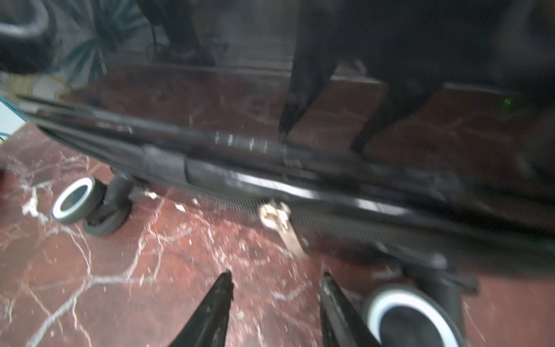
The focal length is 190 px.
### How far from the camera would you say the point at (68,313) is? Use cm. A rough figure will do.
20 centimetres.

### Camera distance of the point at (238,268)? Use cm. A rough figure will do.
20 centimetres.

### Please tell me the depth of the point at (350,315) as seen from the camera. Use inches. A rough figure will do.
3 inches.

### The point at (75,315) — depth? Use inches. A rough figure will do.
8 inches.

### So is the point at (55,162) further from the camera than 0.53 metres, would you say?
No.

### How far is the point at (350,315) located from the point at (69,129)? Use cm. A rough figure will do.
19 centimetres.

